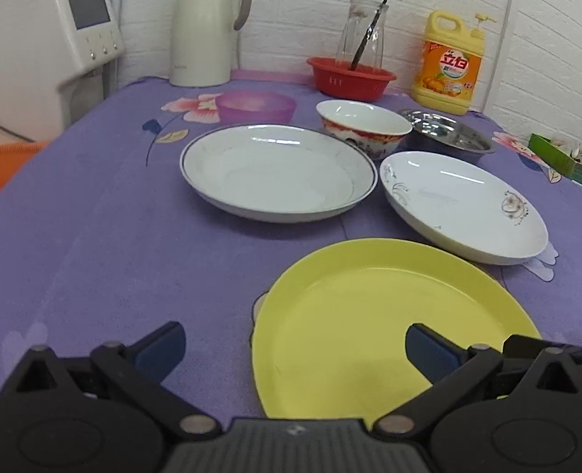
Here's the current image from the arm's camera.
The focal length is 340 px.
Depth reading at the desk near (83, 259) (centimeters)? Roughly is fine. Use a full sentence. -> As far as I can tell, the desk near (83, 259) is 21 cm from the camera.
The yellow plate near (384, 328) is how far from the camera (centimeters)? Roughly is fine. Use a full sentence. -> The yellow plate near (384, 328) has a depth from the camera of 19 cm.
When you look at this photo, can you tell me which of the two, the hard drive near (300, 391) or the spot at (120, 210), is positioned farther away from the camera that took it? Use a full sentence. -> This image doesn't seem to have a hard drive in it.
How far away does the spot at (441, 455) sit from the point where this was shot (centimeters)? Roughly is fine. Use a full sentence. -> The estimated depth of the spot at (441, 455) from the camera is 5 cm.
